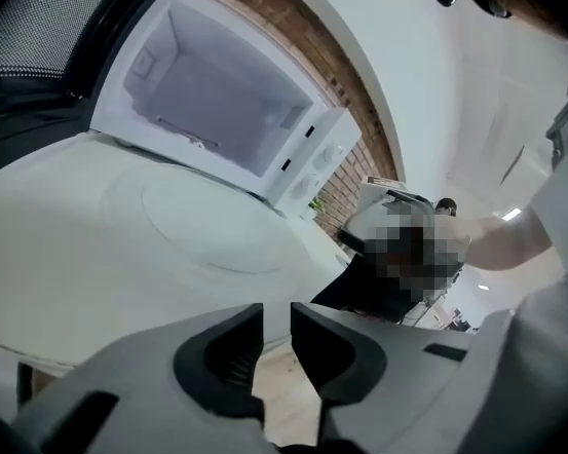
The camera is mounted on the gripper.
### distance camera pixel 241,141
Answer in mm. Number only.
421

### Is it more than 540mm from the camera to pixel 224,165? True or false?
false

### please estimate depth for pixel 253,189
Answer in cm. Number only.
29.8

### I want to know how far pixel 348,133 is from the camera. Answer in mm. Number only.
271

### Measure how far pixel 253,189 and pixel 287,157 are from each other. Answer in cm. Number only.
9.1

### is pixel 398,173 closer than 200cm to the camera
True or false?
true

